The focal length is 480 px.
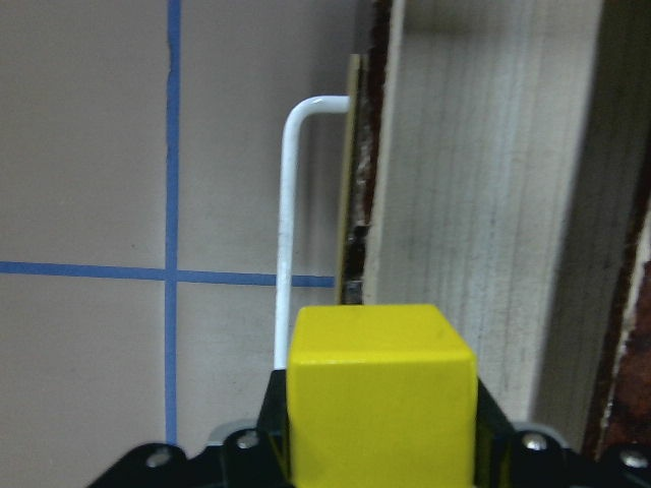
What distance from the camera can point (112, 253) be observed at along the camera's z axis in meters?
0.399

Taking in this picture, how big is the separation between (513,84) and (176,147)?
256mm

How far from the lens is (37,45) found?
1.174 feet

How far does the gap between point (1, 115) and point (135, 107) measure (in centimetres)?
10.3

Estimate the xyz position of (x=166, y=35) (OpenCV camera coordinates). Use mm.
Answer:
(-128, -159, 363)

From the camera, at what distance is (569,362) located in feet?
0.911

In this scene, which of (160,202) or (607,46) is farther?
(160,202)

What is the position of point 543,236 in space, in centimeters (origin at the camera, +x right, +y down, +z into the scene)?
(12.4, -0.4, 28.1)

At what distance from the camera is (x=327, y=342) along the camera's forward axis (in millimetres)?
132

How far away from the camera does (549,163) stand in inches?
10.73

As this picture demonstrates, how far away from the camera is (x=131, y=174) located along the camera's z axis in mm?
385

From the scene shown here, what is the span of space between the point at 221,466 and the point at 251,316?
1.069ft

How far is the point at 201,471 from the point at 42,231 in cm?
36.2

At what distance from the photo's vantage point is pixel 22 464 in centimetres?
43.7

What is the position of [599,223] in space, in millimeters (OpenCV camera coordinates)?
(148, -11, 265)

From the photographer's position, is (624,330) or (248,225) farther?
(248,225)

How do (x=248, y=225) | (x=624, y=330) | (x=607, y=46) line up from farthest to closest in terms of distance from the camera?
(x=248, y=225)
(x=607, y=46)
(x=624, y=330)

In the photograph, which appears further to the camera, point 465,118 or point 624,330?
point 465,118

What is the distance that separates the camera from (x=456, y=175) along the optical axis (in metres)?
0.278

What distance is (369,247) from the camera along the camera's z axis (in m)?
0.225

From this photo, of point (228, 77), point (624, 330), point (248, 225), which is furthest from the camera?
point (248, 225)

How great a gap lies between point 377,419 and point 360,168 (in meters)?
0.118

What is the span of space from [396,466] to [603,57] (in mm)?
240
